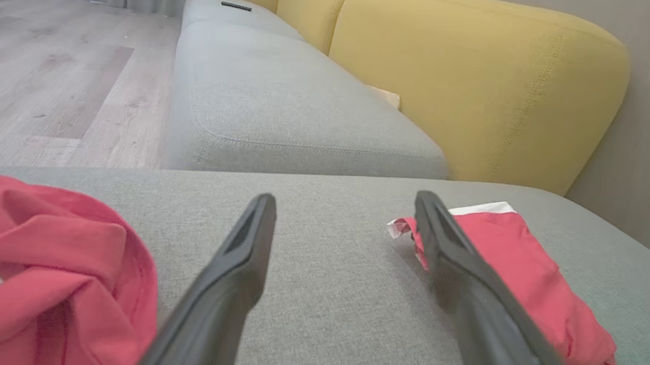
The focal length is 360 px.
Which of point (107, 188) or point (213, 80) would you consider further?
point (213, 80)

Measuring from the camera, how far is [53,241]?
163 mm

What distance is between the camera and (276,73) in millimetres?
860

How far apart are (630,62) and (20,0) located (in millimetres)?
3408

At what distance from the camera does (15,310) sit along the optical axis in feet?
0.457

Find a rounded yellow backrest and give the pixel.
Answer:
(480, 78)

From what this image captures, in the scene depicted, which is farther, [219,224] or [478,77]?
[478,77]

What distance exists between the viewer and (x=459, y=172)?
31.91 inches

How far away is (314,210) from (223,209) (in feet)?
0.298

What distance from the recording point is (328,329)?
24.1 cm

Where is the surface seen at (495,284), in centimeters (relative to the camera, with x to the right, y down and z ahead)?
(3.5, 2.1, 7.1)

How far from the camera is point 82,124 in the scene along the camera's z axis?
1158 mm

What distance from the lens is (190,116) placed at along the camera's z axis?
0.641 metres

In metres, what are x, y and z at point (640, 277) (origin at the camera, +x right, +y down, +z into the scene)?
(0.396, 0.120, 0.417)

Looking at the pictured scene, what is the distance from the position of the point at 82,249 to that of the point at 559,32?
80.8cm

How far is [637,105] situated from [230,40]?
1072mm

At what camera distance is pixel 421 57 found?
97.5cm

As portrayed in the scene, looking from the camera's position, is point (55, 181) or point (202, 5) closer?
point (55, 181)
